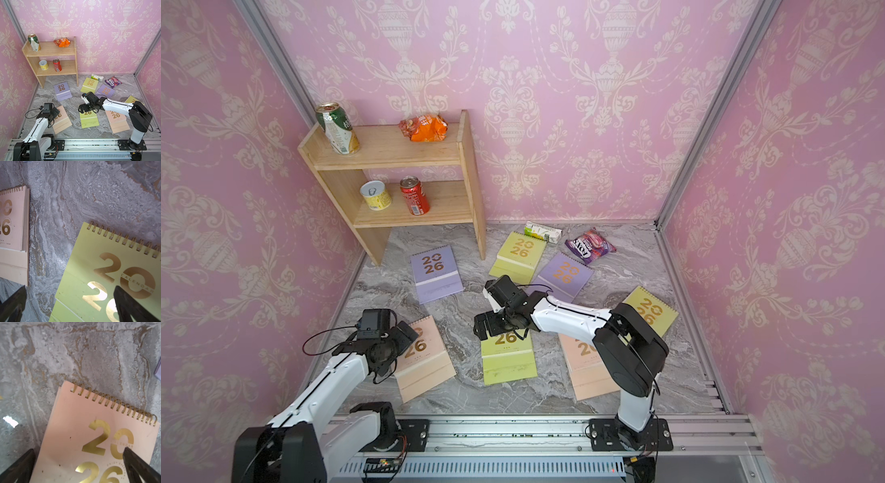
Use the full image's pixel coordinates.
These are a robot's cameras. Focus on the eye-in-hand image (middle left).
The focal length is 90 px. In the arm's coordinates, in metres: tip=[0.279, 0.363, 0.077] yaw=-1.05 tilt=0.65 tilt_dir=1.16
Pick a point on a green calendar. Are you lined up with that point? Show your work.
Green calendar: at (86, 261)
Spot straight below the gripper: (82, 276)
Error right in the picture ~ 0.007 m
Error up in the picture ~ 0.022 m
Picture right, in the arm's axes = (cos(yaw), sin(yaw)) = (cos(-1.05), sin(-1.05)) = (0.498, -0.867)
Picture up, in the arm's axes = (-sin(yaw), cos(yaw)) = (0.867, 0.498)
Move = error right * picture right + error up * picture up = 0.007 * (0.498, -0.867) + 0.022 * (0.867, 0.498) = (0.023, 0.005) m
Goal = tip + move = (0.279, 0.363) + (0.023, 0.005) = (0.302, 0.368) m
Length of the move = sqrt(0.023**2 + 0.005**2) = 0.024 m
Lined up (within 0.02 m)? 0.024 >= 0.02, so no
